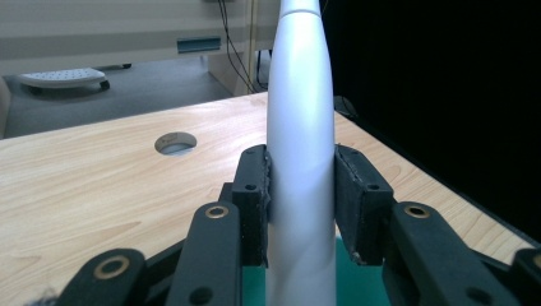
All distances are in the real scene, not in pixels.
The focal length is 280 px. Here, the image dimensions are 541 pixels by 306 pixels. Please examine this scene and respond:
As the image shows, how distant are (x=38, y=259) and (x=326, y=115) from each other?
244 millimetres

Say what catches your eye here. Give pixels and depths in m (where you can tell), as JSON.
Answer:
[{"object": "white toothbrush handle", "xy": [301, 158], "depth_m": 0.093}, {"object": "teal cup", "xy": [347, 281]}]

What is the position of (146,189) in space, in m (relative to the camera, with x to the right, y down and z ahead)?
(-0.123, 0.036, 0.273)

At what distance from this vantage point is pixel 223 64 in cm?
159.7

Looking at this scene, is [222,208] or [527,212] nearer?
[222,208]

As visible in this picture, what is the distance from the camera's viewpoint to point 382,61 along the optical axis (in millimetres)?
908

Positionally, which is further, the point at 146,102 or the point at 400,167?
the point at 146,102

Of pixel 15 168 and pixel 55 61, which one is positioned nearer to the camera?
pixel 15 168

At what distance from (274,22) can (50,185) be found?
1.276 meters

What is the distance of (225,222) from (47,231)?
0.242m

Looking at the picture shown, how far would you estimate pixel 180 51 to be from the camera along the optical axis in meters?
1.206

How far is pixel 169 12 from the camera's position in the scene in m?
1.099

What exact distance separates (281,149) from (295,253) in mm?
35

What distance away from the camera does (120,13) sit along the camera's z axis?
1025mm

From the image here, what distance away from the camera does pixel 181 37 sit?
3.860ft

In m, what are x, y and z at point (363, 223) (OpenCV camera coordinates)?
(0.026, 0.020, 0.077)

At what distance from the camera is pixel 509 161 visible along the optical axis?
0.650 metres

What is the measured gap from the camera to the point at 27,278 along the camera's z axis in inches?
7.79
